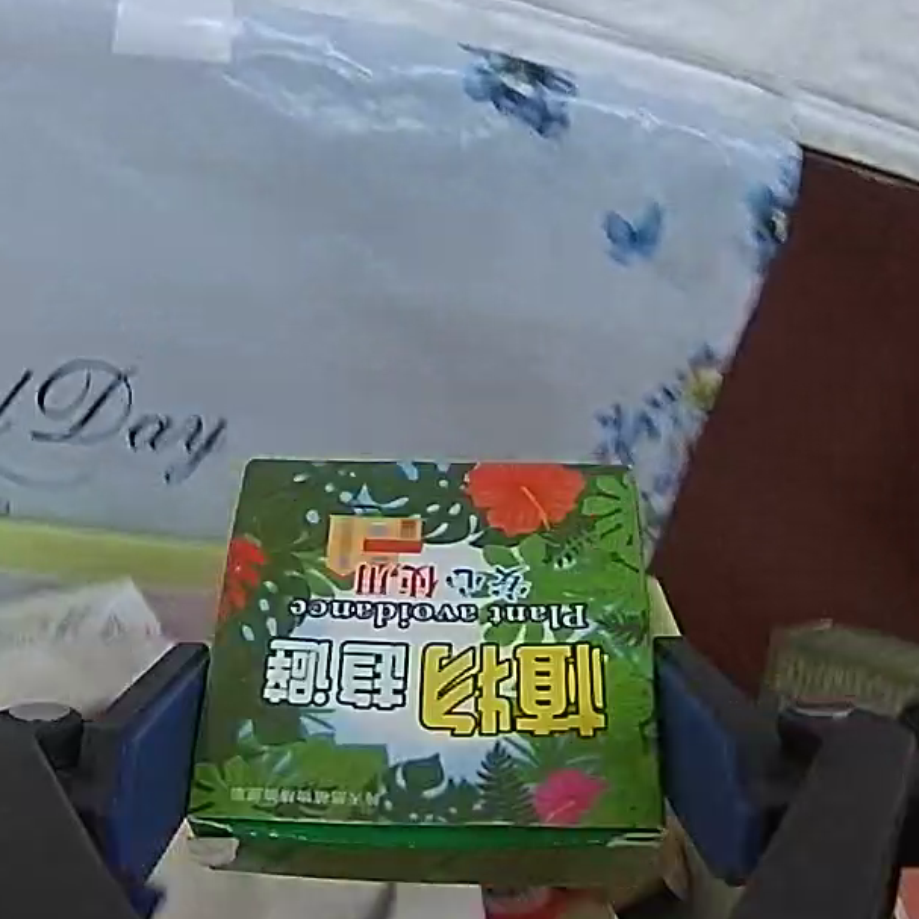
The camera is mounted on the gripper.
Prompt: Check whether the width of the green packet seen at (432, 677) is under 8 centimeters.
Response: yes

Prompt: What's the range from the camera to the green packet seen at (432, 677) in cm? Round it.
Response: roughly 14 centimeters

